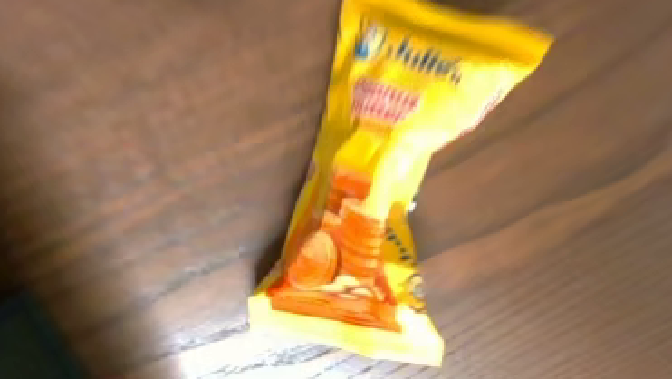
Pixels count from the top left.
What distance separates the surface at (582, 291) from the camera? 21.9 centimeters
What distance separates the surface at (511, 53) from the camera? 16.9 centimeters
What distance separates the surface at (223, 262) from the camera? 20.5 centimeters
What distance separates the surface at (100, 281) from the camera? 20.2 centimeters
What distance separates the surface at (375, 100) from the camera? 16.9 centimeters
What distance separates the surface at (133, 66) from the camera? 19.2 centimeters
